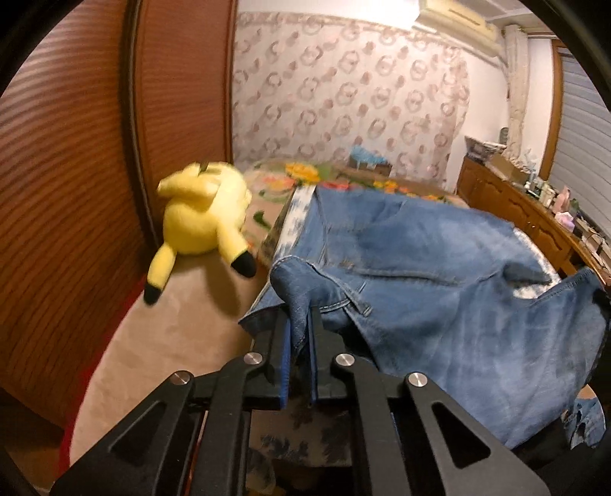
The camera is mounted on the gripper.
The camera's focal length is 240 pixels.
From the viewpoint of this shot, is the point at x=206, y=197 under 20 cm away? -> Nope
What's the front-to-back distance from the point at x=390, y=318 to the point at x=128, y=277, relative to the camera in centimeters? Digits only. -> 37.1
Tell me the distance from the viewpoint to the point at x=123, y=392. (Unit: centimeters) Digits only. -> 28.6
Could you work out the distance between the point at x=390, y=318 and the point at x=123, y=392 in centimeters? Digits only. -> 45.7
